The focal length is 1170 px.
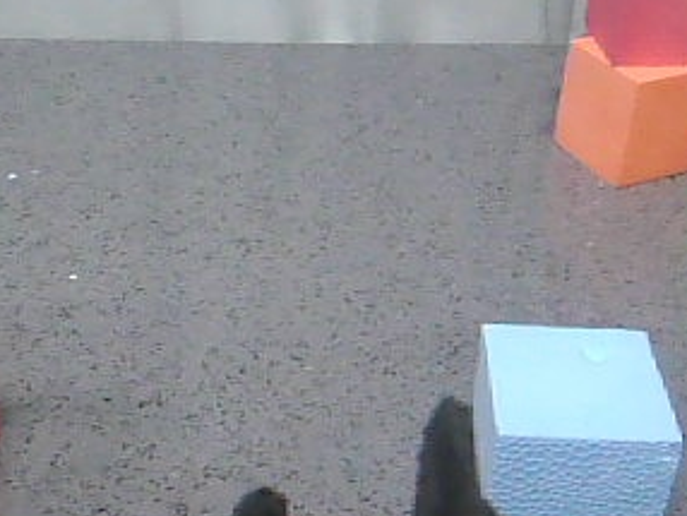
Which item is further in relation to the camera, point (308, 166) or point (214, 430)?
point (308, 166)

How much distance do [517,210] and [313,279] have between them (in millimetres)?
124

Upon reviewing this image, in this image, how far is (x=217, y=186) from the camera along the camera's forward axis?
618 millimetres

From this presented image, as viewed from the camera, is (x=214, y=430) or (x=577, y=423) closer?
(x=577, y=423)

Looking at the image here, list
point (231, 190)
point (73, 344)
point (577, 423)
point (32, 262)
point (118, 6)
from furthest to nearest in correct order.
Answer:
1. point (118, 6)
2. point (231, 190)
3. point (32, 262)
4. point (73, 344)
5. point (577, 423)

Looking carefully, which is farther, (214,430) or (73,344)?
(73,344)

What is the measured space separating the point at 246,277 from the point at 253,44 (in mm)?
274

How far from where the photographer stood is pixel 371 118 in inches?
27.23

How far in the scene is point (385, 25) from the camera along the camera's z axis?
78.1 cm

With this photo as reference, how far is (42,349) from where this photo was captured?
19.53 inches

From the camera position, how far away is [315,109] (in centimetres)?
69.8

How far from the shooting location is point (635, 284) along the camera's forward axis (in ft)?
1.810

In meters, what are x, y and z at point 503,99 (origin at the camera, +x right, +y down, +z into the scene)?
(0.097, -0.096, 0.720)

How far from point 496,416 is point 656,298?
0.634 feet

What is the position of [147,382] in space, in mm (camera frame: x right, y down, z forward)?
(-80, 51, 480)

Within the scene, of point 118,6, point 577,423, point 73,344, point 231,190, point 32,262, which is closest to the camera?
point 577,423

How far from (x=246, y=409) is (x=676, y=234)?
25.1 cm

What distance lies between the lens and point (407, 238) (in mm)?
581

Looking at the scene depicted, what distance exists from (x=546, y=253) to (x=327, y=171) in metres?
0.132

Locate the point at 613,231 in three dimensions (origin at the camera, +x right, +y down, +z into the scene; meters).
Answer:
(0.136, -0.013, 0.591)

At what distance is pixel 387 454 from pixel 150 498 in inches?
3.55

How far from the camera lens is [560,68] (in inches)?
29.94

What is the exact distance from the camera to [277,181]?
24.61 inches
